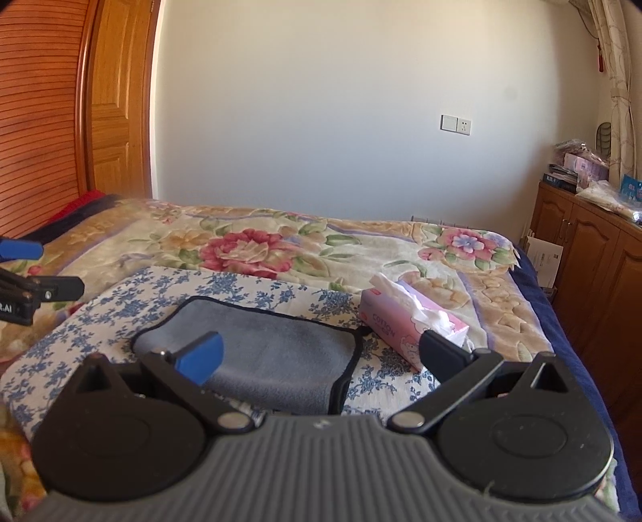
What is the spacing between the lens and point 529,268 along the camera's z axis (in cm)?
77.0

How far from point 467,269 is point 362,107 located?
3.791 feet

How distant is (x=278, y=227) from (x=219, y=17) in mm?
1600

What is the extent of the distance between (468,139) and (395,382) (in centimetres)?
153.6

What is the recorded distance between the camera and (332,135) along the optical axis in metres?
1.578

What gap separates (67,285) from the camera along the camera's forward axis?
0.161m

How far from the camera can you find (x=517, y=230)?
1557 millimetres

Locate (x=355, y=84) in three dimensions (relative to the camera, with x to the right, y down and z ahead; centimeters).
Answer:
(18.0, -99.1, 142.4)

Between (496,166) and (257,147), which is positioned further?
(257,147)

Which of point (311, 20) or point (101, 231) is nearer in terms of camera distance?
point (101, 231)

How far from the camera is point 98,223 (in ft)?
2.495

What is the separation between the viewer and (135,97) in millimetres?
1458

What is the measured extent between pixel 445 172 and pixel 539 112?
0.752m

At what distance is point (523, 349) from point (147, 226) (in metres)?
1.075

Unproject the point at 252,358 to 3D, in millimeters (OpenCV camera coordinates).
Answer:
(-96, 129, 381)

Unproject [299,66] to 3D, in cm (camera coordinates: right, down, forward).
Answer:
(-13.5, -112.2, 142.8)

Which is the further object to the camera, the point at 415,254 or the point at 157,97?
the point at 157,97

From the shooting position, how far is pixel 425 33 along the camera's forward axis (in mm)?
1202

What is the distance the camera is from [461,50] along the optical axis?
1.204 m

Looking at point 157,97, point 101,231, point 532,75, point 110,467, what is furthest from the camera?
point 157,97

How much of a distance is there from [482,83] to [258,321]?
1684mm

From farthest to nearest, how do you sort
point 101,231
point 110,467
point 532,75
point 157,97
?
point 157,97 → point 532,75 → point 101,231 → point 110,467

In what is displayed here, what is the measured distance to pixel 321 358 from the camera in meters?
0.391
